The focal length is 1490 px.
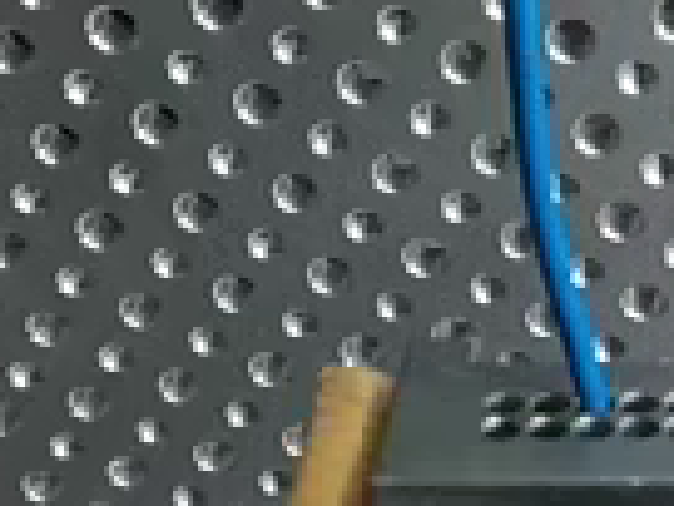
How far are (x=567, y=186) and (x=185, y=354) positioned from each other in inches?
3.50

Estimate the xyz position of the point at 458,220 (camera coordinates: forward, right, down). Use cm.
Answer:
(29.0, 2.3, -0.6)

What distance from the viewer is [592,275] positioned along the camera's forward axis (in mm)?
295

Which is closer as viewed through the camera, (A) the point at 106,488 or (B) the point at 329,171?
(B) the point at 329,171

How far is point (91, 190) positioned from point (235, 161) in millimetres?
28

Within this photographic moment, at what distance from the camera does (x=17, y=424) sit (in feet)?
1.113

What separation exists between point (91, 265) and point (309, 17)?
0.073 metres

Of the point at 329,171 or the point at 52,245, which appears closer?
the point at 329,171

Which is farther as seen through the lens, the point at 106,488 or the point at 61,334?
the point at 106,488

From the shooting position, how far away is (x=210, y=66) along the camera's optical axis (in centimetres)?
28.0

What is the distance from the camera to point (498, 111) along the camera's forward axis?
0.901 feet

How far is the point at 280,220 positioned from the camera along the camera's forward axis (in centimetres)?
29.7

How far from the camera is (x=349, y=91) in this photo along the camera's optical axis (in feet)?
0.920

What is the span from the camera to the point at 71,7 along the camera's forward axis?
0.915ft

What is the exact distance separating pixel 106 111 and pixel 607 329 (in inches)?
4.14

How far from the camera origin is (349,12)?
269mm

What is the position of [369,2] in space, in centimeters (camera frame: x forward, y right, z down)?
(26.7, 0.6, -4.4)
